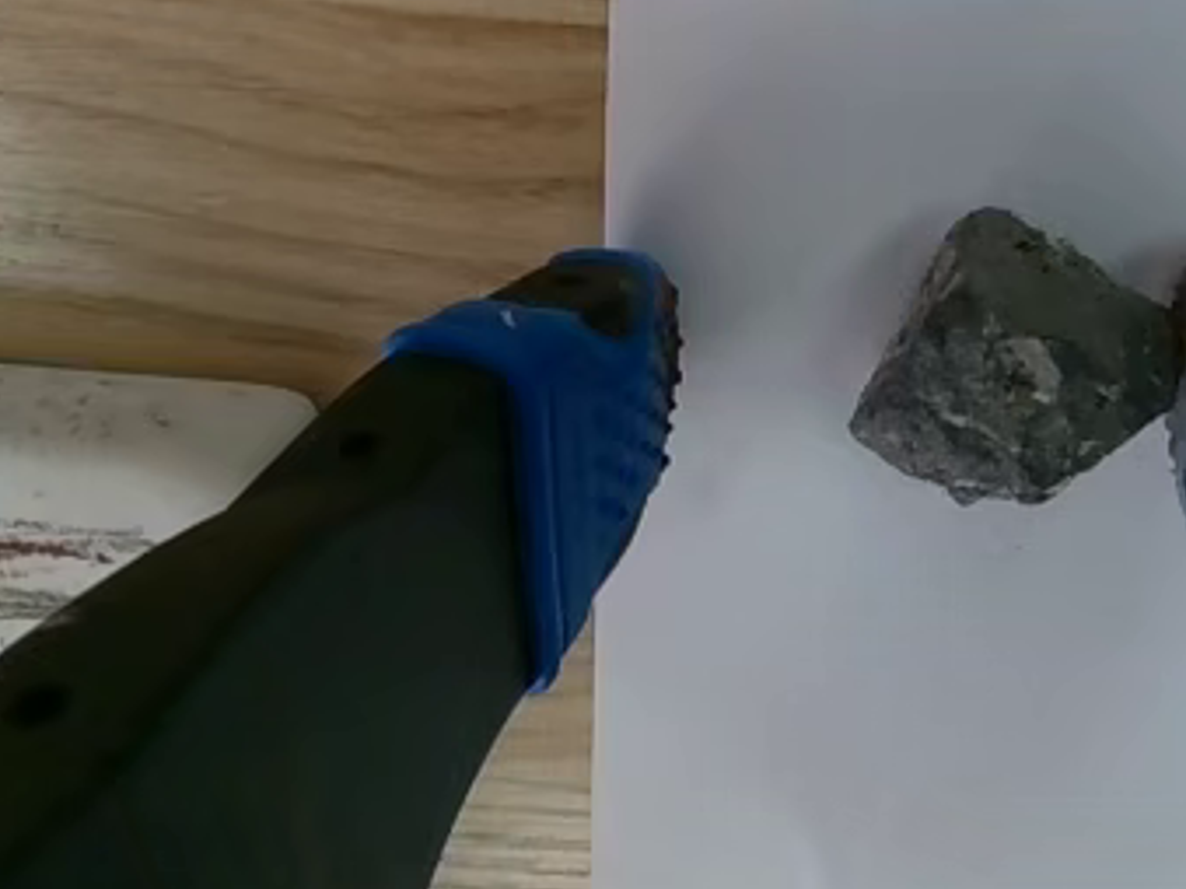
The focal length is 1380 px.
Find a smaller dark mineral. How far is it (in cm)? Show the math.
Location: (1023, 362)
Edges: (960, 502), (1089, 261)
Size in pixels = sqrt((1089 - 960)**2 + (502 - 261)**2) = 273 px
Actual size ~ 2.2 cm
Depth = focal length * actual size / size in pixels = 1380 * 2.2 / 273 = 11.1 cm
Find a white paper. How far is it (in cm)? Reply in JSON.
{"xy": [977, 817], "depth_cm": 14.6}
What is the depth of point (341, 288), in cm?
11.8
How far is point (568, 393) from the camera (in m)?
0.107
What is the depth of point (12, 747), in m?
0.068
